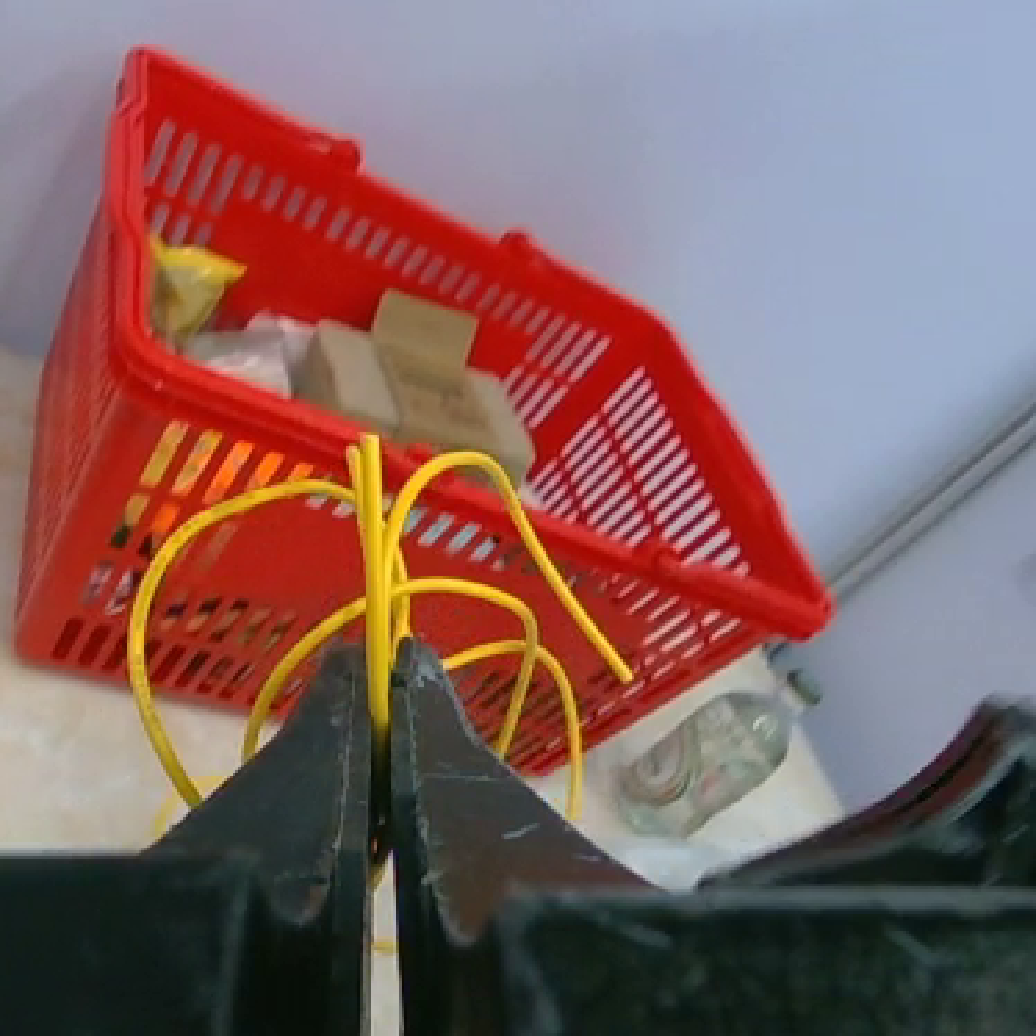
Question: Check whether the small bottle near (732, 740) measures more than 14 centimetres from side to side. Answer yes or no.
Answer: no

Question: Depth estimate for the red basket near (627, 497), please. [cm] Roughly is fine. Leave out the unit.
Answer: 79

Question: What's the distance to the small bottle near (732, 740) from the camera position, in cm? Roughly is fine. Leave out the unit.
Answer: 73

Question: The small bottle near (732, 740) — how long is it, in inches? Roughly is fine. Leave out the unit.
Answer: 6

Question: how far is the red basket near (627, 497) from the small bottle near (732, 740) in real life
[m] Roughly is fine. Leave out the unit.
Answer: 0.19

